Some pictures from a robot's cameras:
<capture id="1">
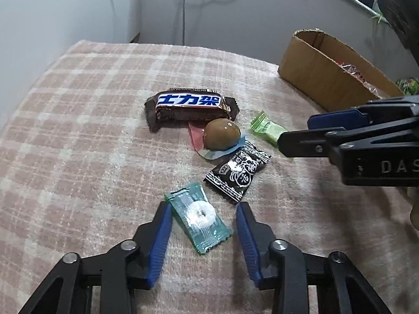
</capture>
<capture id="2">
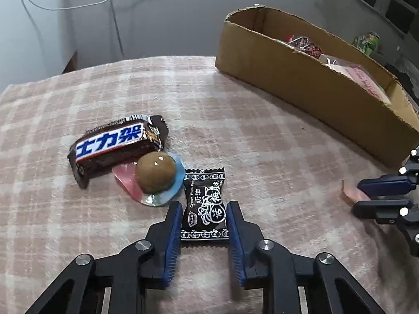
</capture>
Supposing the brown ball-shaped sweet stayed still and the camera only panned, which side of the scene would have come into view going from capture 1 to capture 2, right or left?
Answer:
Right
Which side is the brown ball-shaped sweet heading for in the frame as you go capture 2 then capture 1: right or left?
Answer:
Right
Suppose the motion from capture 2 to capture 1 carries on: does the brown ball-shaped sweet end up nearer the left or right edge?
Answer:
Right
